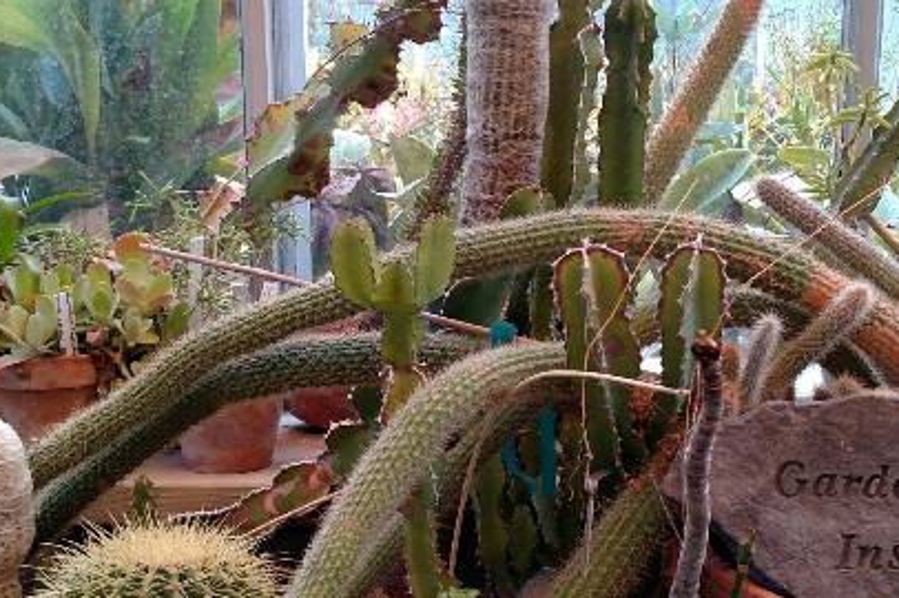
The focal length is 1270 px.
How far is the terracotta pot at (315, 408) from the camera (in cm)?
142.2
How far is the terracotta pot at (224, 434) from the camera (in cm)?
123.7
